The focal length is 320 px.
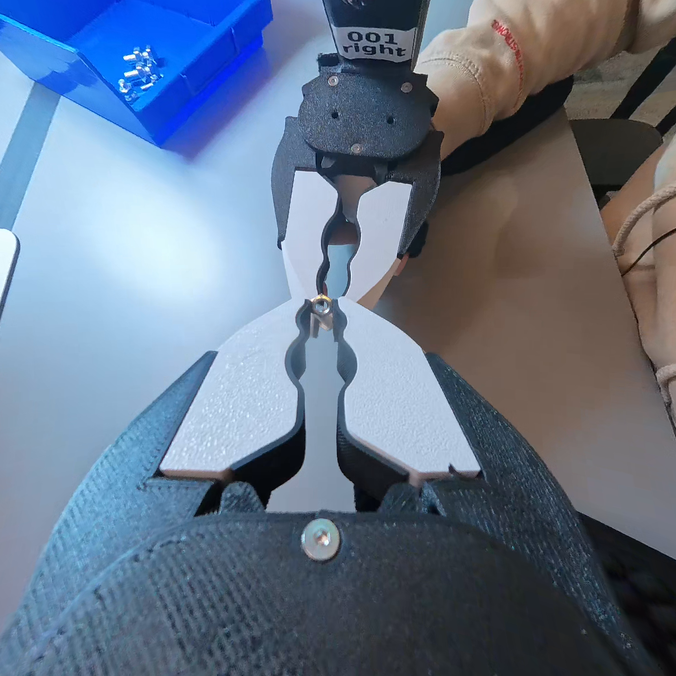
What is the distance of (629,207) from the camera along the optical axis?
0.870 feet

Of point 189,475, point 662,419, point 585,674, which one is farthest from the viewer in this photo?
point 662,419

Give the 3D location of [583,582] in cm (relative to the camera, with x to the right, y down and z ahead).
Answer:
(3.7, 3.7, 5.3)

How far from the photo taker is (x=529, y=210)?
27.8 cm

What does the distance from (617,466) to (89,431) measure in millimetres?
379

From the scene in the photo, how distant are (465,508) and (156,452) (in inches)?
2.44

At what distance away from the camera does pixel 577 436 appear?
226mm

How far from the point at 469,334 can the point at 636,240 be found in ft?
0.455

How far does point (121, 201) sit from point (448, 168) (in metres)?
0.328

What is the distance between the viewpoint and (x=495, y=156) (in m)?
0.296

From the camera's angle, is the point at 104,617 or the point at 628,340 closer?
the point at 104,617

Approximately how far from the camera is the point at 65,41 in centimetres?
39.3

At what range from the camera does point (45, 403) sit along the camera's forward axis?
0.254m

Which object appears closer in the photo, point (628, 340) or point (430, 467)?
point (430, 467)

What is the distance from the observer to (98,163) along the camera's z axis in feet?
1.078

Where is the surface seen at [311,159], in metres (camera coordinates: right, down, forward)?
(-0.016, -0.101, 0.172)

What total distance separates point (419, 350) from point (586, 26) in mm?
331

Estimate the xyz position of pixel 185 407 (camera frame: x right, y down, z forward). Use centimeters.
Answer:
(-3.7, 1.6, 7.6)

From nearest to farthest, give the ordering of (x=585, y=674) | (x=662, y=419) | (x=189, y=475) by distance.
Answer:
(x=585, y=674), (x=189, y=475), (x=662, y=419)

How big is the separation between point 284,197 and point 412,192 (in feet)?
0.230

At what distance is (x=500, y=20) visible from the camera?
229mm

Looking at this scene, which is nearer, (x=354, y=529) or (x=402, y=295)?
(x=354, y=529)

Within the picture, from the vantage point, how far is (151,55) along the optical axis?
35.4cm
